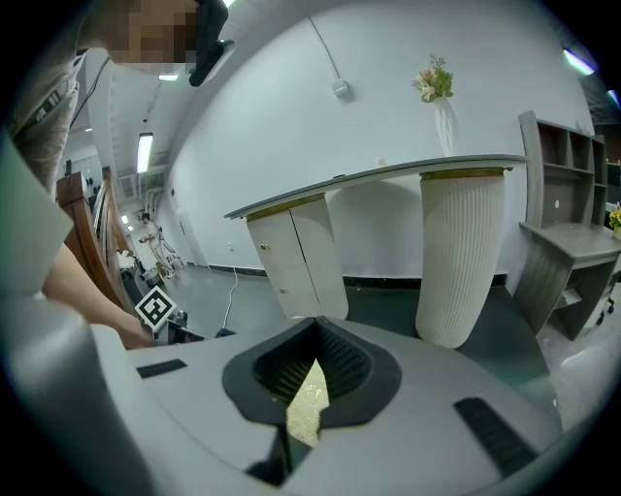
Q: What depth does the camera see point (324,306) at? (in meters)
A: 0.700
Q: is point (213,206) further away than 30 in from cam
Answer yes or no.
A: yes
